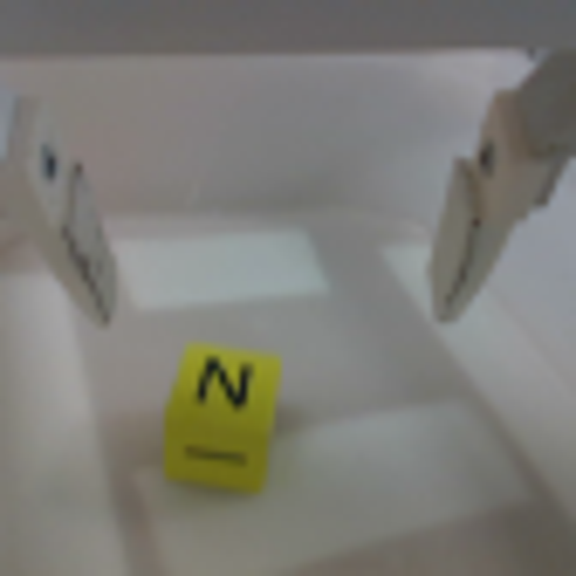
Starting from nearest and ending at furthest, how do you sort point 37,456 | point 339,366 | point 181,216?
point 37,456
point 339,366
point 181,216

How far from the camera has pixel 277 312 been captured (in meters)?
0.322

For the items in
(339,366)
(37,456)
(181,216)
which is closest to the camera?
(37,456)

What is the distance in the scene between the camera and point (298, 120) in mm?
367

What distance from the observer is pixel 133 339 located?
0.971ft

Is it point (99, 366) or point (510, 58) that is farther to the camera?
point (510, 58)

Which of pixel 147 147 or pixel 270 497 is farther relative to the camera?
pixel 147 147

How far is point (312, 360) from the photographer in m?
0.303

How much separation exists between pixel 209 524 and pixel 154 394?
0.058m

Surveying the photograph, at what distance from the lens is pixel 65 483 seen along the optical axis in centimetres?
24.3

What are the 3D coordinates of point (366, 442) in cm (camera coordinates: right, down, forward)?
(2.7, 5.9, 27.6)

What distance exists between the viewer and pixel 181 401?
0.766 ft

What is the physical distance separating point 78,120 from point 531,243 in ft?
0.743

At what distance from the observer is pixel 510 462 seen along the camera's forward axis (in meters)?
0.281

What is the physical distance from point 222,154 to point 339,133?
0.062 m

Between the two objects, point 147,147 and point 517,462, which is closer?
point 517,462

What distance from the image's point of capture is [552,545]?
0.843ft

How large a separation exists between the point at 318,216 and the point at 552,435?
0.533ft

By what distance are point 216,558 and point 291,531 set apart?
27 mm

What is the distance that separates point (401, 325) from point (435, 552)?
0.363 feet

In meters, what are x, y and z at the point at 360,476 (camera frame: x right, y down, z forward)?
(0.024, 0.069, 0.264)

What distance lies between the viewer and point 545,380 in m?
0.320

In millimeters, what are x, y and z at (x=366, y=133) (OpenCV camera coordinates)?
(38, -82, 378)
